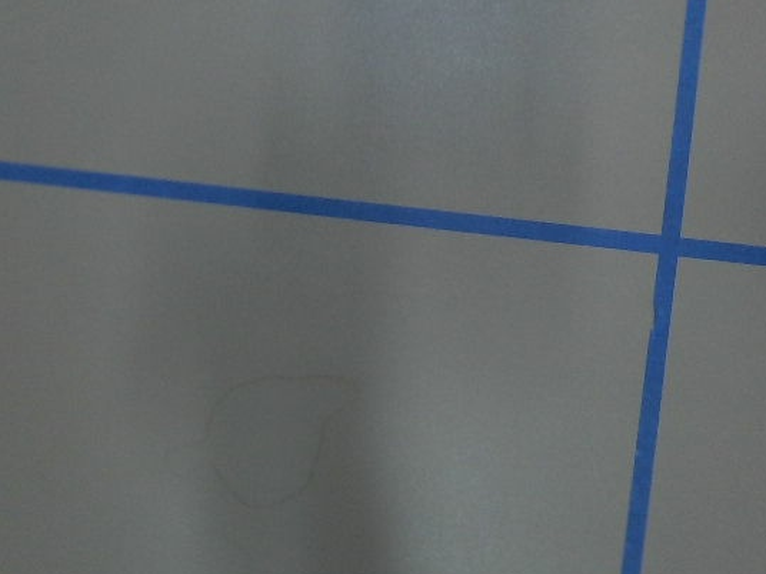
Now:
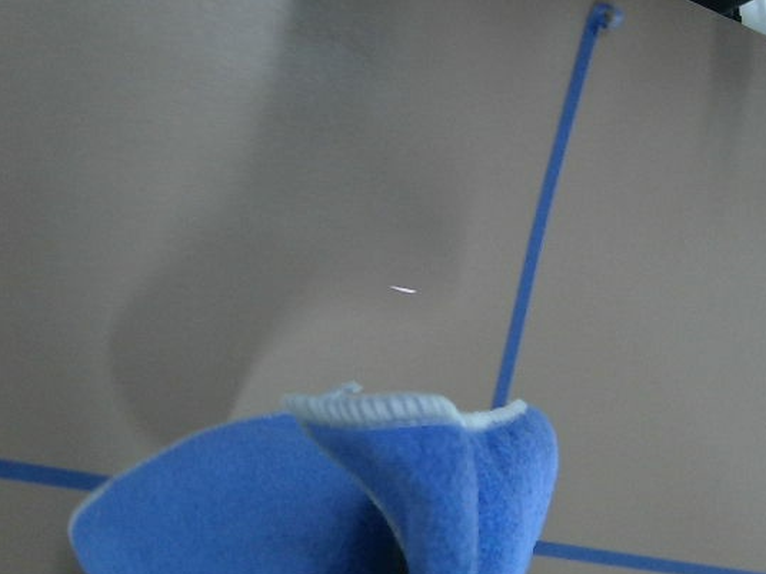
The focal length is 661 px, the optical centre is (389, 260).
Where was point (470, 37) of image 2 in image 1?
out of view
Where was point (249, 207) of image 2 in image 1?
out of view
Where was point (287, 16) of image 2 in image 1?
out of view
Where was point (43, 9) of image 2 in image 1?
out of view
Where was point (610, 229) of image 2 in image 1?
out of view
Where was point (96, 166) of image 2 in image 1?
out of view
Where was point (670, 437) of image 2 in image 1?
out of view
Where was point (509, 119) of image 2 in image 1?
out of view
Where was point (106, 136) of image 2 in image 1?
out of view
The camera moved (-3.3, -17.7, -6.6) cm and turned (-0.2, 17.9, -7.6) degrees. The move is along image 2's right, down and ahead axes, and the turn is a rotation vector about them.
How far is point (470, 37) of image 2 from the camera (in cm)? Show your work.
Match in image 1: out of view, so can't triangulate
Depth by eye: about 43.8 cm
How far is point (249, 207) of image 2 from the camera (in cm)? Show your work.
Match in image 1: out of view, so can't triangulate
Depth by eye: about 39.8 cm
